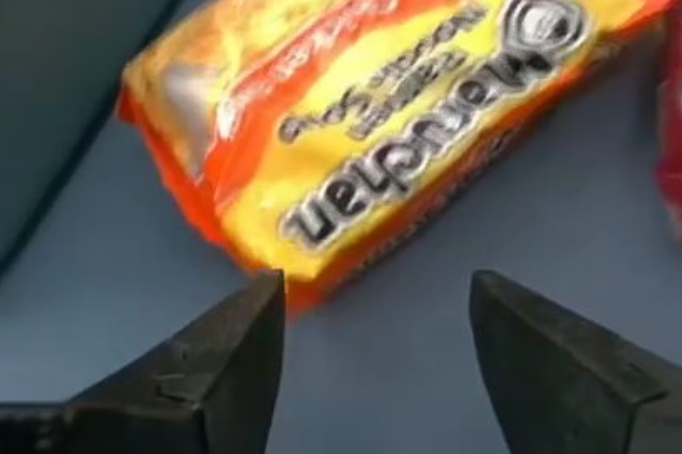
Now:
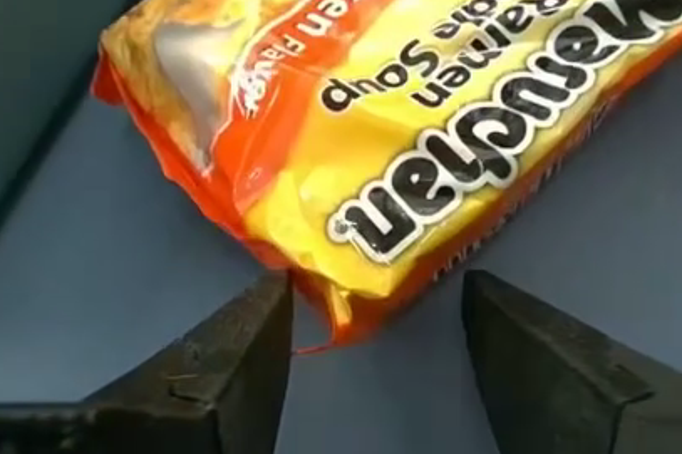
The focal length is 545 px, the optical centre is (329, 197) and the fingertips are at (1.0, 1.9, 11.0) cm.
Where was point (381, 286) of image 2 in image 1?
[310, 272]
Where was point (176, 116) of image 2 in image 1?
[179, 137]
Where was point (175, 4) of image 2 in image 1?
[180, 47]
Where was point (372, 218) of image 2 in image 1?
[308, 222]
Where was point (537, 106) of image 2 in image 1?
[433, 142]
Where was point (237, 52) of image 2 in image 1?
[223, 89]
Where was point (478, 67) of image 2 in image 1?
[396, 111]
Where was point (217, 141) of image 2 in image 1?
[206, 159]
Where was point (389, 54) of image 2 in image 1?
[333, 98]
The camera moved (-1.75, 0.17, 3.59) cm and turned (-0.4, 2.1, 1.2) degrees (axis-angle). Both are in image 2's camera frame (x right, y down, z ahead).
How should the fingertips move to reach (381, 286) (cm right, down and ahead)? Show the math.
In image 1: (310, 272)
Lens distortion: small
With the camera's turn undone = (310, 272) rotated by (0.4, -2.1, -1.2) degrees = (292, 269)
Disparity in x = 292 - 381 = -89 px
Pixels from centre = 292 - 329 = -37 px
Depth = (focal length · move right - pixels from centre · move ahead) / disparity = (545 · (-1.75) - (-37) · 3.59) / (-89) = (-953.75 - (-132.83)) / (-89) = -820.92 / (-89) = 9.2 cm
Right of the camera = (x - centre x) · depth / focal length = (381 - 329) · 9.2 / 545 = 0.9 cm
Down from the camera = (y - centre y) · depth / focal length = (286 - 197) · 9.2 / 545 = 1.5 cm
From the fingertips = (right, down, depth) - fingertips = (0.9, 1.5, 9.2) - (1.0, 1.9, 11.0) = (-0.1, -0.4, -1.8) cm
Between the fingers? yes
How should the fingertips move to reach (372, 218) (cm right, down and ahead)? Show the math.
In image 1: (308, 222)
Lens distortion: small
With the camera's turn undone = (308, 222) rotated by (0.4, -2.1, -1.2) degrees = (288, 219)
Disparity in x = 288 - 372 = -84 px
Pixels from centre = 288 - 329 = -41 px
Depth = (focal length · move right - pixels from centre · move ahead) / disparity = (545 · (-1.75) - (-41) · 3.59) / (-84) = (-953.75 - (-147.19)) / (-84) = -806.56 / (-84) = 9.6 cm
Right of the camera = (x - centre x) · depth / focal length = (372 - 329) · 9.6 / 545 = 0.8 cm
Down from the camera = (y - centre y) · depth / focal length = (218 - 197) · 9.6 / 545 = 0.4 cm
From the fingertips = (right, down, depth) - fingertips = (0.8, 0.4, 9.6) - (1.0, 1.9, 11.0) = (-0.2, -1.5, -1.4) cm
Between the fingers? no
